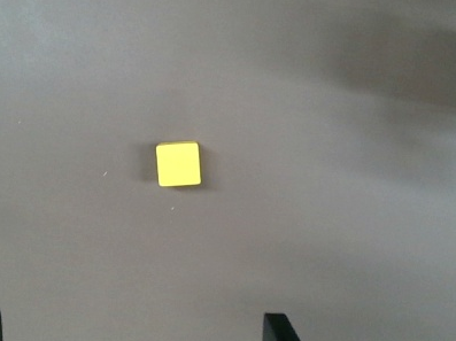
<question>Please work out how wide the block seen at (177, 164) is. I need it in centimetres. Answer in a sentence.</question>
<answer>A grasp on the block seen at (177, 164) requires a jaw opening of about 5.3 cm.</answer>
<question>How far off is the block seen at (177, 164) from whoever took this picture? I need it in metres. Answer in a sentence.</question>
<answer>The block seen at (177, 164) has a depth from the camera of 0.526 m.</answer>
